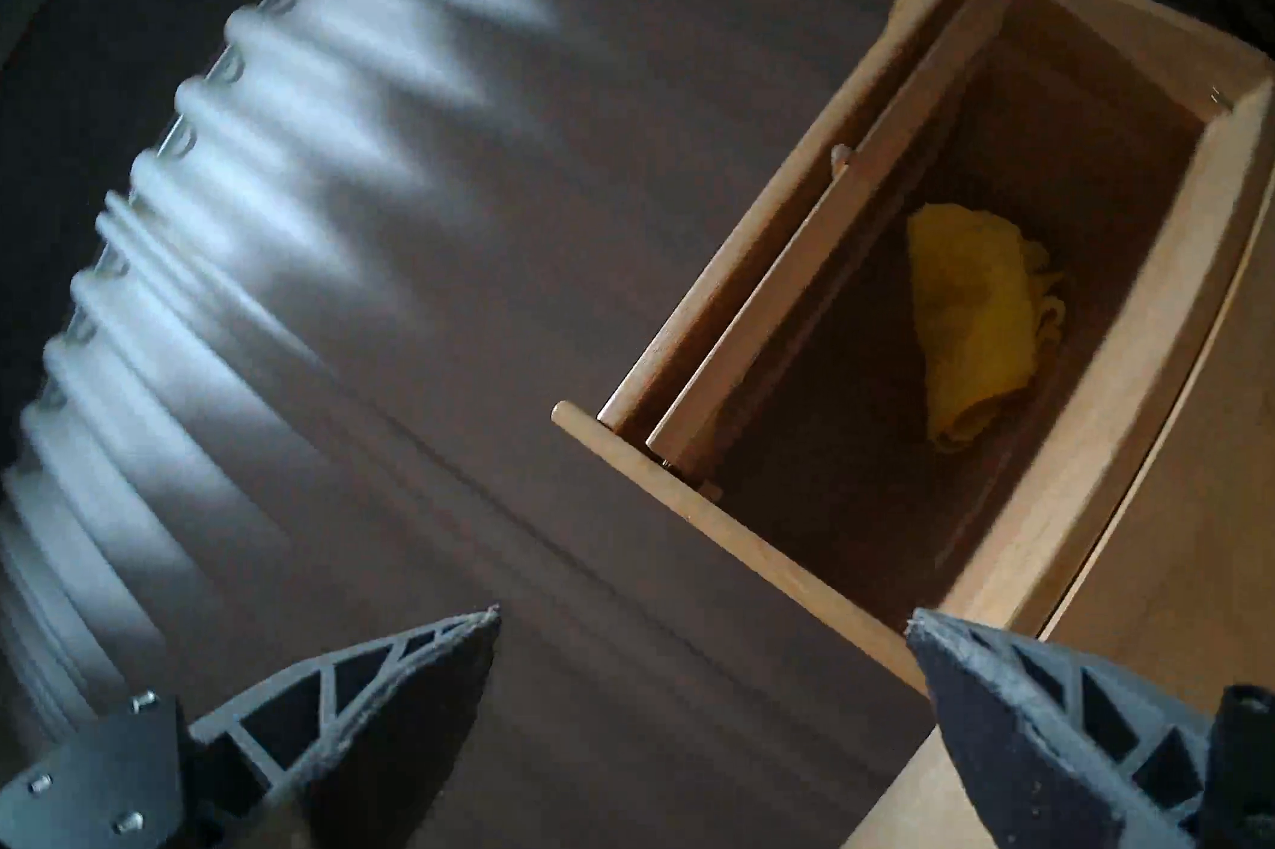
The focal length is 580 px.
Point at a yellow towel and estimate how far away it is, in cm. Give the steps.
Position in the image: (988, 313)
Edge pixels: (916, 330), (1063, 317)
Apparent span = √((1063 − 916)² + (330 − 317)²) = 148 px
Real span ≈ 9.9 cm
Distance from the camera = focal length × real span / apparent span = 580 × 9.9 / 148 = 38.8 cm
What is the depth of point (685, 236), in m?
1.139
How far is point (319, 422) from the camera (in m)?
1.185
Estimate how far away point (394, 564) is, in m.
1.144
